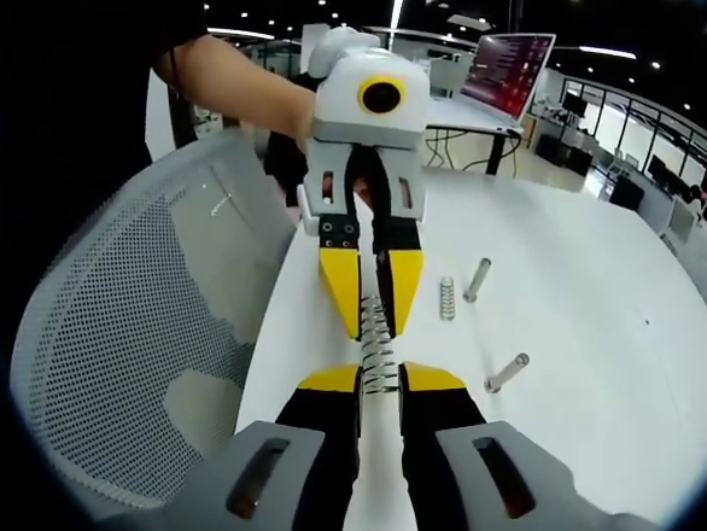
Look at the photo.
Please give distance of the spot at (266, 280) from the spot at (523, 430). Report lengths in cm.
32.0
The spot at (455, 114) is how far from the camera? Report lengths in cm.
44.9
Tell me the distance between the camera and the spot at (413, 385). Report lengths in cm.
8.9
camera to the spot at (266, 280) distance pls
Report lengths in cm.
30.0
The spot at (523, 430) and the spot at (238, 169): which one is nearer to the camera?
spot at (523, 430)
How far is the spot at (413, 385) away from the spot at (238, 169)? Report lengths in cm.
29.9
